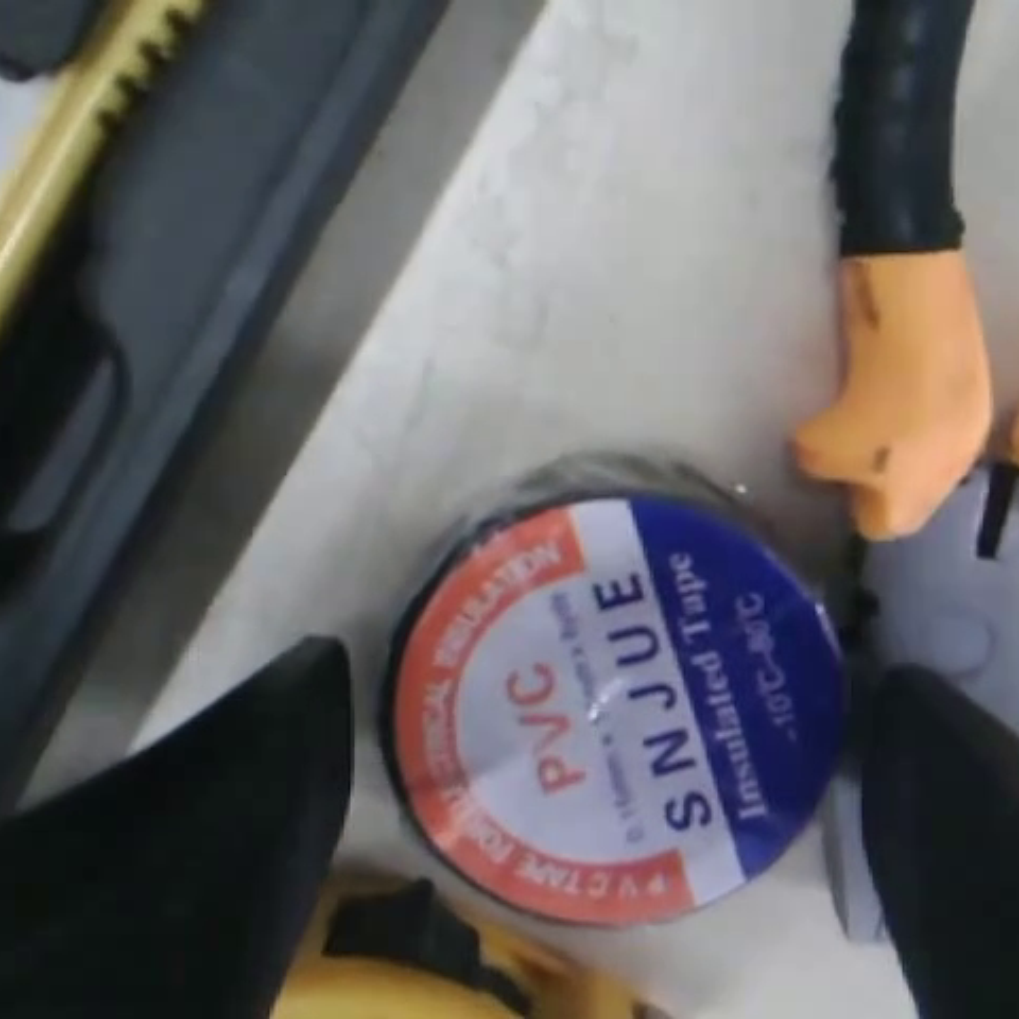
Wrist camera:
Input: will need to grip the tape roll, how wide is it
(in centimeters) Tell me briefly.
Output: From the image, the width of the tape roll is estimated at 5.0 cm.
Input: How far back from the lens is the tape roll? (in centimeters) Tell me briefly.
Output: Seen from the camera, the tape roll lies at a depth of 11.8 cm.
